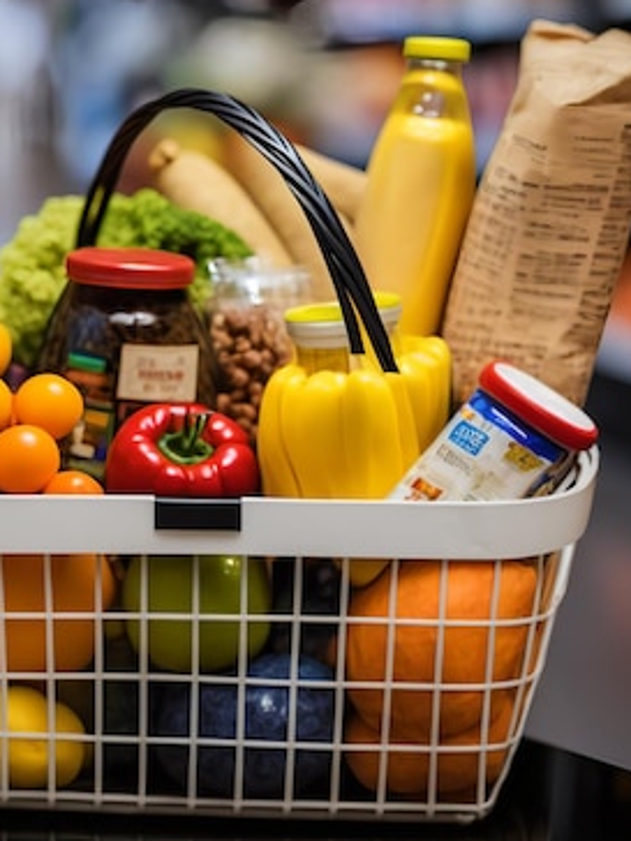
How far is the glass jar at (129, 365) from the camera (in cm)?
86.2
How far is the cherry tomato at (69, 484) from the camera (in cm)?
76.3
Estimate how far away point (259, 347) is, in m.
0.963
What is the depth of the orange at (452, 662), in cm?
74.9
